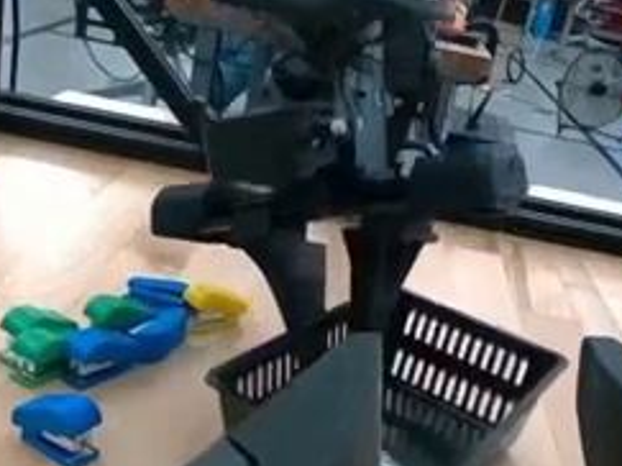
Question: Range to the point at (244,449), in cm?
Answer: The point at (244,449) sits about 7.3 centimeters away.

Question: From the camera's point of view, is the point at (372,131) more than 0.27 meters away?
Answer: Yep.

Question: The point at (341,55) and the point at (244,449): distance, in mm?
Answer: About 311 millimeters, straight-line.

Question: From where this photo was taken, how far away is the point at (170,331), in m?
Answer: Approximately 0.461 meters.

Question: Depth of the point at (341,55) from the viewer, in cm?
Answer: Approximately 36.8 centimeters.

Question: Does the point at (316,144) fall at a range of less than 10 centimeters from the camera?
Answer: Nope.

